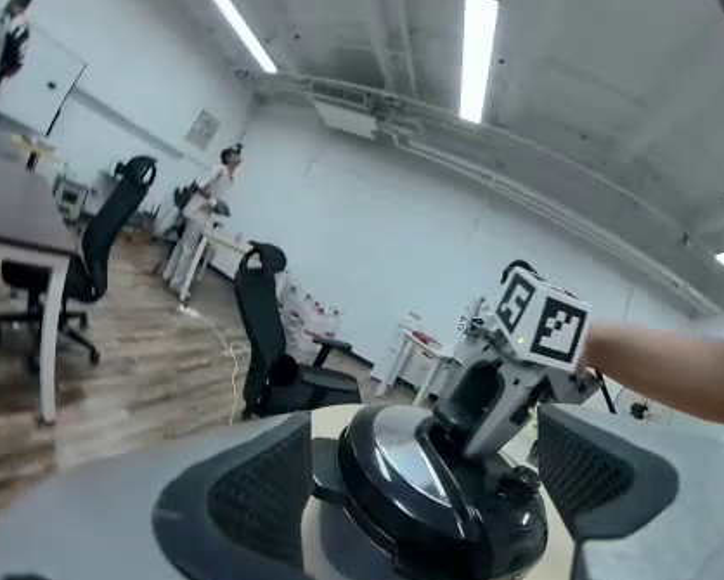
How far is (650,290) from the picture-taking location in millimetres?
2288

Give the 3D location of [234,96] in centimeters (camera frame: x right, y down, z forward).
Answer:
(-236.8, -326.5, 387.3)

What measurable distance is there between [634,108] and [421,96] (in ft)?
8.714

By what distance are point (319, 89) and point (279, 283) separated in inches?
102.09

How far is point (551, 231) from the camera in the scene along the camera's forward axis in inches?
111.05

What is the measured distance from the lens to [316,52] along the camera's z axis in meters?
2.962

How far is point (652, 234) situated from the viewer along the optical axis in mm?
2195

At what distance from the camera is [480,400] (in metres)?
0.289

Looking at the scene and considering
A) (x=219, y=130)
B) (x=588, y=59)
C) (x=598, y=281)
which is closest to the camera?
(x=588, y=59)

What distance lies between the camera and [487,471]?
0.210 meters

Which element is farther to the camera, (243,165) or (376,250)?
(243,165)

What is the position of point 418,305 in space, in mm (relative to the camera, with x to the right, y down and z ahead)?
(699, 199, 3226)

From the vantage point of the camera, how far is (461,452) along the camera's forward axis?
0.235m

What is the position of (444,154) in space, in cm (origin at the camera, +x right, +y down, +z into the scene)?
(91.7, -162.1, 277.2)

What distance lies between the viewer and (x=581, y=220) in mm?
2205

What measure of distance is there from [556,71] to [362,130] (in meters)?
2.551

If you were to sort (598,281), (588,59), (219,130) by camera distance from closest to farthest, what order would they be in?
1. (588,59)
2. (598,281)
3. (219,130)

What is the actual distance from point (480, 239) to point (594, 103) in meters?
2.142

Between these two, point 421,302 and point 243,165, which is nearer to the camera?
point 421,302

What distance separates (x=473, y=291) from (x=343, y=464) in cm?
315.4

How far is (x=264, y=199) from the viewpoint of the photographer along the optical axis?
4068 millimetres

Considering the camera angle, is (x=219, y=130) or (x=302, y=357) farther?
(x=219, y=130)

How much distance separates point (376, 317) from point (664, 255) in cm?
423.9
